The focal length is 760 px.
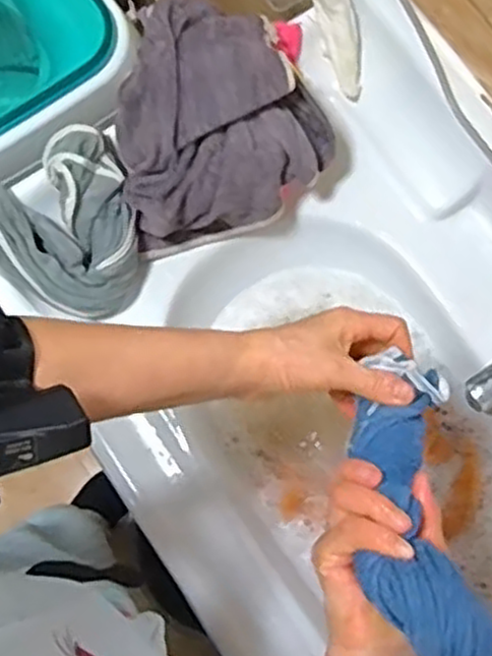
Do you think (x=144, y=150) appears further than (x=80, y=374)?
Yes

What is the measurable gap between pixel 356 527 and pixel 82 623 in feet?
0.518

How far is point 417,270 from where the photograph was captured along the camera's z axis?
0.779 metres

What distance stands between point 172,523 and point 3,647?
15.84 inches

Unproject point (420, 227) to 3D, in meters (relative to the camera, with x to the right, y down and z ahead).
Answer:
(0.177, -0.102, 0.769)

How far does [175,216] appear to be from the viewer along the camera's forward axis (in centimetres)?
68.9

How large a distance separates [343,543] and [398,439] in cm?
7.5

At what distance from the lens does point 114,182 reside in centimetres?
70.4

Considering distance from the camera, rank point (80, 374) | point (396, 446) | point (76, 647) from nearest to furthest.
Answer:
point (76, 647)
point (80, 374)
point (396, 446)

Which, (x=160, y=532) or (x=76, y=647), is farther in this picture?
(x=160, y=532)

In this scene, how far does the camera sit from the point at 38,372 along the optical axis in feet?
1.322

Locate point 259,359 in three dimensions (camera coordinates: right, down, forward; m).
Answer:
(0.009, 0.020, 0.477)

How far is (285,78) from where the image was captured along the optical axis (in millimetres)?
657

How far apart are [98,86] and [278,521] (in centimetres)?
50.2

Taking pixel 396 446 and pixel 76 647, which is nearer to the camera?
pixel 76 647

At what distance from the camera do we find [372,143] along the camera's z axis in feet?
2.528

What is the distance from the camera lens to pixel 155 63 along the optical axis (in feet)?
2.138

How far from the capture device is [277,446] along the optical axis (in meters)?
0.778

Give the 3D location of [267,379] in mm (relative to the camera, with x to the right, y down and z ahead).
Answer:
(14, 33, 479)

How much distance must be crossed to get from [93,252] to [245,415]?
0.746 ft

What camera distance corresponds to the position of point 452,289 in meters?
0.769

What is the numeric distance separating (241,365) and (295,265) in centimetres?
33.1

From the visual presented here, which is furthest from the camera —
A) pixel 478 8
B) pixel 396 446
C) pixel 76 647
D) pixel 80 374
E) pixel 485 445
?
pixel 485 445
